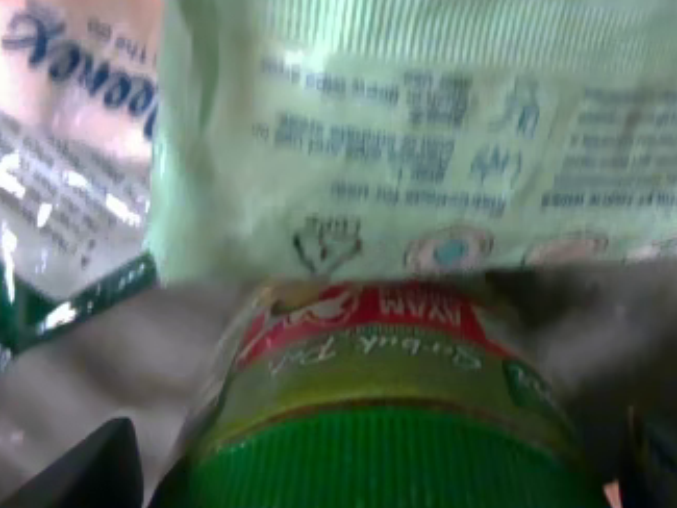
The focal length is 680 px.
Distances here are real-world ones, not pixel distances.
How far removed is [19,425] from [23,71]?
0.307 feet

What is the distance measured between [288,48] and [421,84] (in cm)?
1.5

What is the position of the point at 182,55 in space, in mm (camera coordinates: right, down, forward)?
(-18, -24, 81)

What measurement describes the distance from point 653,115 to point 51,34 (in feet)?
0.261

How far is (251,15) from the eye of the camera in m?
0.074

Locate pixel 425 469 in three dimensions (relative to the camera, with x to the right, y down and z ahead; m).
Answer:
(0.009, 0.022, 0.069)

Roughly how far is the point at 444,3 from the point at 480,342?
4.4cm

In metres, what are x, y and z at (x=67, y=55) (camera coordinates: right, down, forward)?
(-0.037, -0.027, 0.093)

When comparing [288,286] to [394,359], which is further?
[288,286]

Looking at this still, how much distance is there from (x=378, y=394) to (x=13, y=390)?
0.107m

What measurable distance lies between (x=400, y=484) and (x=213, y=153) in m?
0.045

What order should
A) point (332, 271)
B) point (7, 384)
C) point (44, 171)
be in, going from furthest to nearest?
point (7, 384) > point (44, 171) > point (332, 271)

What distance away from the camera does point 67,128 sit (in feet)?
0.327

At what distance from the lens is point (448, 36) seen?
0.236 feet

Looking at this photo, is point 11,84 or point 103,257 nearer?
point 11,84

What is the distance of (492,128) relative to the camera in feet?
0.259

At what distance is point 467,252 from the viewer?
9.1 cm

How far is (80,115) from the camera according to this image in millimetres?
98

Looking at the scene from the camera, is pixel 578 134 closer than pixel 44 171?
Yes

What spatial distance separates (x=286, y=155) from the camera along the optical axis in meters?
0.081

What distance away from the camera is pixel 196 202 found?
9.0 centimetres

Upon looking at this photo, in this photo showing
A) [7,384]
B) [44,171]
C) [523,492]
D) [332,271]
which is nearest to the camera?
[523,492]

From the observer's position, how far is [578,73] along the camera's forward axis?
7.7cm
